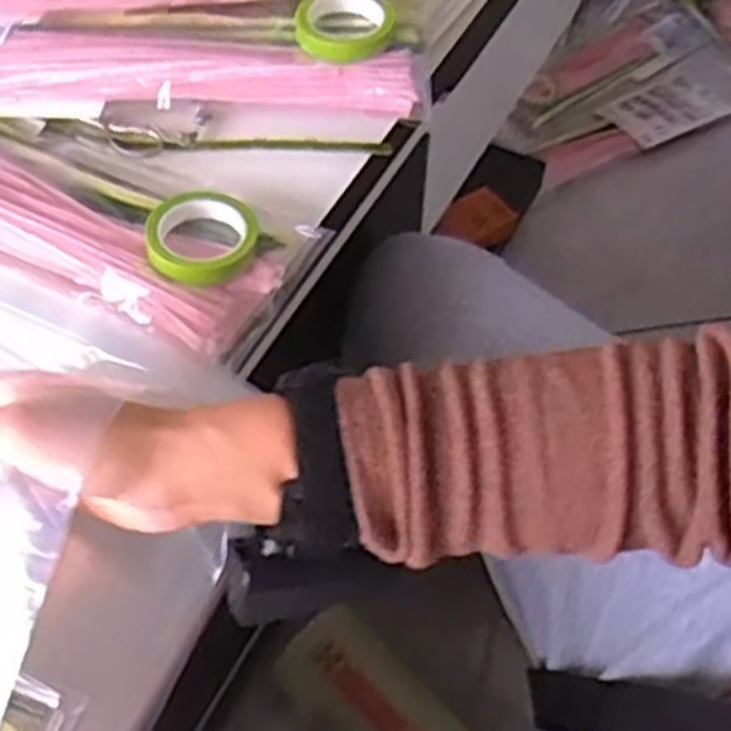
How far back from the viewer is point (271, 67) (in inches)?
21.75

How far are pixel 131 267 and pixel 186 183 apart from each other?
7.5 centimetres

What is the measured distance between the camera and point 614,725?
49.9 cm

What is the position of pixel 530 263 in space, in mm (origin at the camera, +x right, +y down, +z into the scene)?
(208, -132, 1224)

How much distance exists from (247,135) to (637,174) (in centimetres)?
87.3

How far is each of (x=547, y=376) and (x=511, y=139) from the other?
1.02 metres

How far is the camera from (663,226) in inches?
50.45

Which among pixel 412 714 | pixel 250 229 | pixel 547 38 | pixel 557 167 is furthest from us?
pixel 547 38

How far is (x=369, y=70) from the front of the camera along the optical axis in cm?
54.9

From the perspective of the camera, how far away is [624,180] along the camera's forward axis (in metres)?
1.30

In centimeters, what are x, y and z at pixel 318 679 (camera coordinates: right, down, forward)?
(-4.2, 26.8, 83.3)

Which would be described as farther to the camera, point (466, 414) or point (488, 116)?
point (488, 116)

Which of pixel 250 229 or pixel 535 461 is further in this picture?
pixel 250 229

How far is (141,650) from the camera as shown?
0.44 metres

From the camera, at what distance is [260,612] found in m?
0.40

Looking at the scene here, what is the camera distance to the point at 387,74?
1.812 feet

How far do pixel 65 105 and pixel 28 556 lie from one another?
32.6 centimetres

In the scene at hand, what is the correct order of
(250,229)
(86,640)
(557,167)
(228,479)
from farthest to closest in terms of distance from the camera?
1. (557,167)
2. (250,229)
3. (86,640)
4. (228,479)

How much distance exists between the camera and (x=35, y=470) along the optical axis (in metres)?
0.33

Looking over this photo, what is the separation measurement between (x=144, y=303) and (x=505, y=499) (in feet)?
0.70

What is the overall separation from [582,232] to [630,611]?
76.3 centimetres

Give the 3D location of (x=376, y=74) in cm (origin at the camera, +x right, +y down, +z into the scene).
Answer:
(0.6, -17.1, 55.0)
